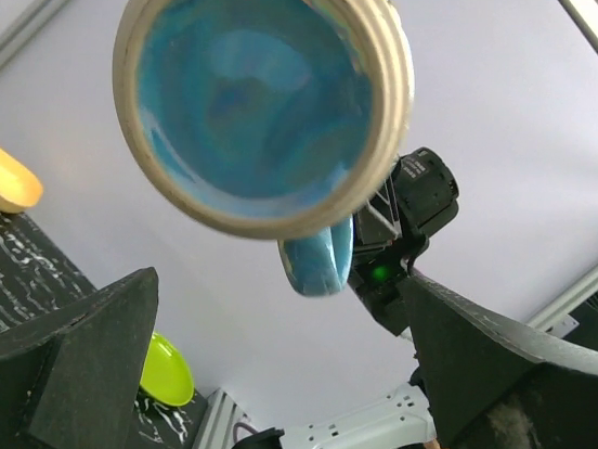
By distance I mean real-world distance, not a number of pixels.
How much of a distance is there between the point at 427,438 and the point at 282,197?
1.636 feet

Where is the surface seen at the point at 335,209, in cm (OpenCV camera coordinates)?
(1.0, -0.4, 11.9)

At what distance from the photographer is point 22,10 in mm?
720

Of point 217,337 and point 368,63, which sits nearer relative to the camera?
point 368,63

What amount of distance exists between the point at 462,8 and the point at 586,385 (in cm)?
83.1

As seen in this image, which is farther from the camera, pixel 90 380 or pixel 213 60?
pixel 213 60

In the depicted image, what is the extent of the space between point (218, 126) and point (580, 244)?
2.893 ft

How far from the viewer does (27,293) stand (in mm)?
573

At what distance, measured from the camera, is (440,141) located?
773mm

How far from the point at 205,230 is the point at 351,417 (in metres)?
0.427

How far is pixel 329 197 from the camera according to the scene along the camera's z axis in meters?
0.119

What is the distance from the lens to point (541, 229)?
800mm

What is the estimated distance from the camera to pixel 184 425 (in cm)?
65.1

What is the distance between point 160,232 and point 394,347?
504 mm

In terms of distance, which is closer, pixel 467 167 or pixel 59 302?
pixel 59 302

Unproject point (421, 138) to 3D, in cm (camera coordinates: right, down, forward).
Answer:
(22.2, -15.6, 77.1)

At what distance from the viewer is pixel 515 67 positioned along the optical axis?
2.495 ft

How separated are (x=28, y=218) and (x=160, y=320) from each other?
29.3cm

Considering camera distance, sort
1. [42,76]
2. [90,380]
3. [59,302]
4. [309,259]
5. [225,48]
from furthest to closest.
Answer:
1. [42,76]
2. [59,302]
3. [309,259]
4. [225,48]
5. [90,380]

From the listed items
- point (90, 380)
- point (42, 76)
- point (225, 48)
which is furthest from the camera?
point (42, 76)

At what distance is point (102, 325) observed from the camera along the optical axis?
101 mm

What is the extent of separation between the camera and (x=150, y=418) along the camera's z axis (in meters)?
0.596

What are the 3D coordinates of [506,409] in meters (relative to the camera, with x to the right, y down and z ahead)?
(0.041, 0.036, 0.083)
